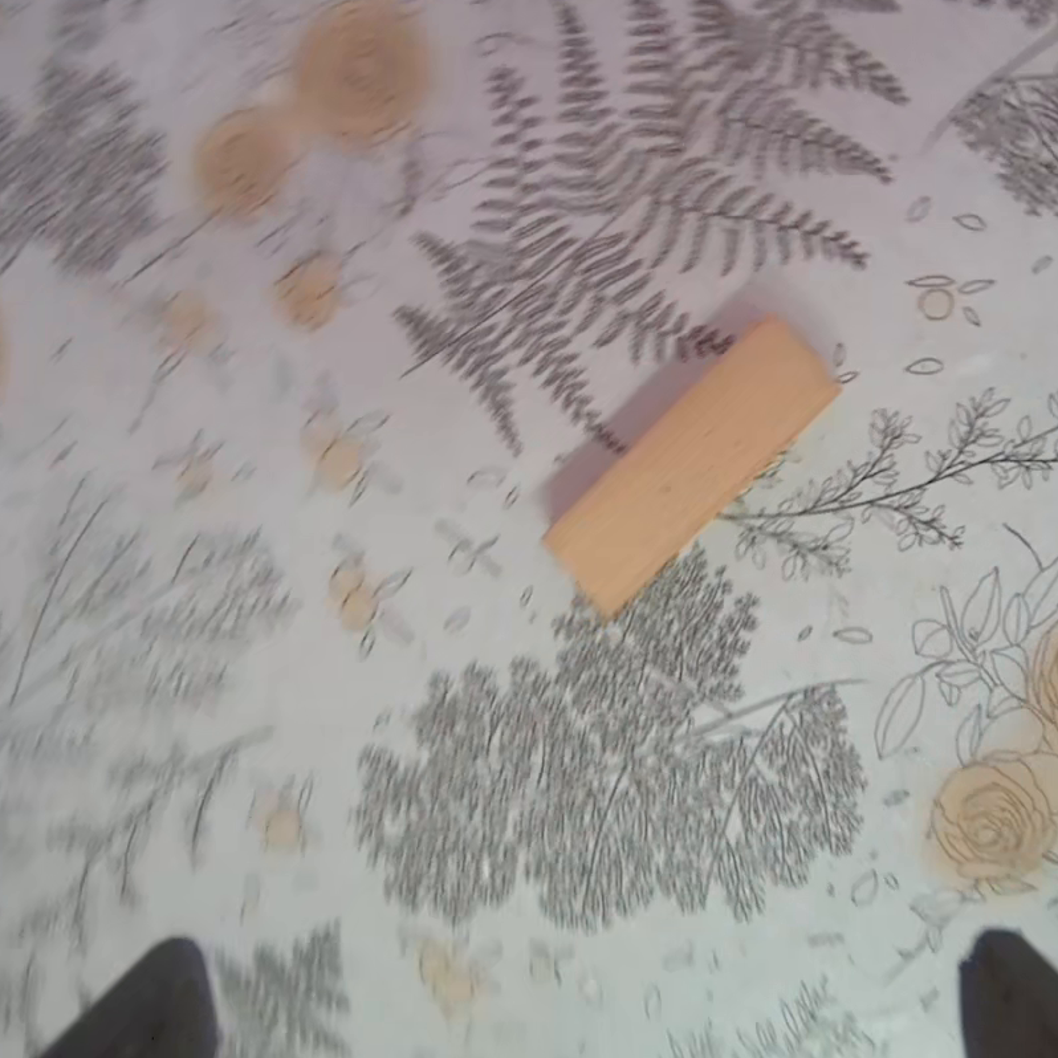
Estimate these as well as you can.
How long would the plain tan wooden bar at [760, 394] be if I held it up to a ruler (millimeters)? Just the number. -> 74
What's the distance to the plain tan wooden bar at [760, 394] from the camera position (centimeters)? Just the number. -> 20.6
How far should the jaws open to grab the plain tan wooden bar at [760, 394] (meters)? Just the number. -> 0.024
